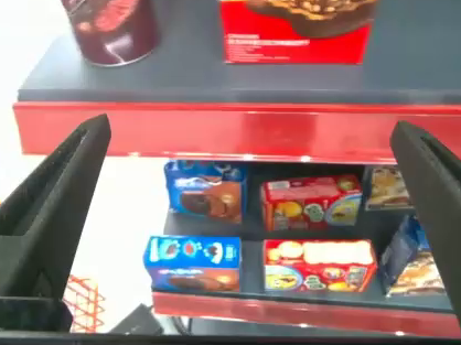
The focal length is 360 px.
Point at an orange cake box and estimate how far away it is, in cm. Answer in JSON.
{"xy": [311, 266], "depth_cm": 49.5}
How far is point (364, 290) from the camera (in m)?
0.534
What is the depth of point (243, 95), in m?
0.241
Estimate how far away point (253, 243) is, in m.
0.601
